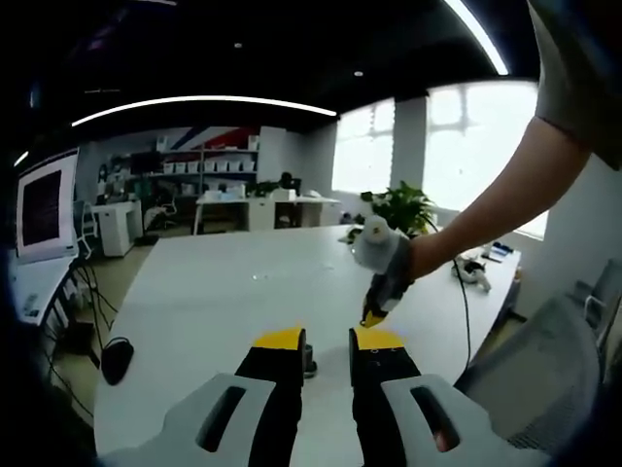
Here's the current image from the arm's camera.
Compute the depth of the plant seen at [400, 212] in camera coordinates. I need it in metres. 0.994 metres
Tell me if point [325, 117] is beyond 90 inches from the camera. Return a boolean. true
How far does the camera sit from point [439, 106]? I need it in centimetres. 217.7 centimetres
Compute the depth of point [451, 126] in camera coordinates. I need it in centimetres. 210.6 centimetres
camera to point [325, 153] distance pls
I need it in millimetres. 4883 millimetres
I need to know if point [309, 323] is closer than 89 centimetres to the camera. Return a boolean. true
